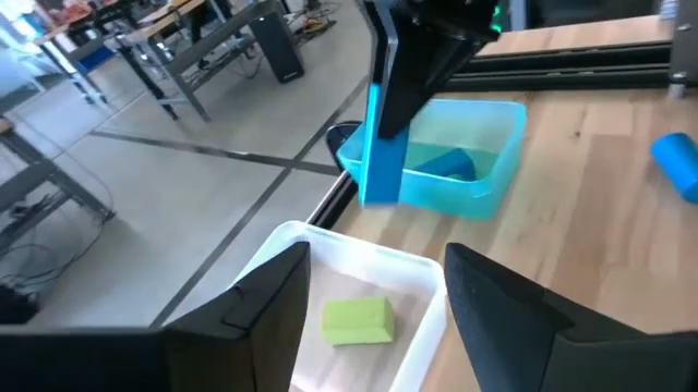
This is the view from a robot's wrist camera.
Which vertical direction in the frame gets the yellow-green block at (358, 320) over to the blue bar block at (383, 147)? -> up
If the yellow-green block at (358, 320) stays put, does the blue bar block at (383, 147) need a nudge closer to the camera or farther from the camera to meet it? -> farther
